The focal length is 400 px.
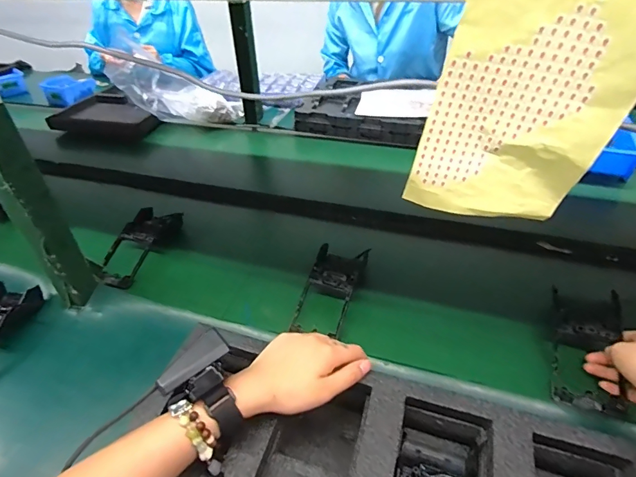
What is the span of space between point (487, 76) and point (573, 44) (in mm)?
50

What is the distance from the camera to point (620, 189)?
86.4 cm

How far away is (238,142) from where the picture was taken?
1147mm

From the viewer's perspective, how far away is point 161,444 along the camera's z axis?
331mm

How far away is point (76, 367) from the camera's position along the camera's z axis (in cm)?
55.4

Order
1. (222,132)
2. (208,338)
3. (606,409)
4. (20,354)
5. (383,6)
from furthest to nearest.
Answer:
(383,6), (222,132), (20,354), (606,409), (208,338)

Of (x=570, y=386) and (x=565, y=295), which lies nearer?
(x=570, y=386)

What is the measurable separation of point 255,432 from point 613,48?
41.1 centimetres

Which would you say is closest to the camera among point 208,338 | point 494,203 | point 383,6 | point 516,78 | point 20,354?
point 516,78

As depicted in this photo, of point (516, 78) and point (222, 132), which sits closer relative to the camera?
point (516, 78)

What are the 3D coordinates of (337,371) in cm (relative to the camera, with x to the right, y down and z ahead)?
(1.9, 13.6, 40.7)

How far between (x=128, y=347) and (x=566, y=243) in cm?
73.7

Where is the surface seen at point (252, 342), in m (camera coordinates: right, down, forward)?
(-0.077, 0.121, 0.461)

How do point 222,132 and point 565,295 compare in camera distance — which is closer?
point 565,295

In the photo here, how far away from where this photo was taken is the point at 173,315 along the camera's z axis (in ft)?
1.94

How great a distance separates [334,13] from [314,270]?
124.2cm

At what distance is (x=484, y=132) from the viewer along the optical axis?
30.6cm

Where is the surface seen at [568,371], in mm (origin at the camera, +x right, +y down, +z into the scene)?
(315, 168, 518)

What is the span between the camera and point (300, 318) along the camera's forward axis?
0.58 m

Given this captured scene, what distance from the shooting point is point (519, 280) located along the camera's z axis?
2.057 feet

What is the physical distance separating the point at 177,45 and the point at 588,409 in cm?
167.6

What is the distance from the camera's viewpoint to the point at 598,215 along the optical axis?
869 millimetres

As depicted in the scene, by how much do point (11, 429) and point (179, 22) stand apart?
149.1cm
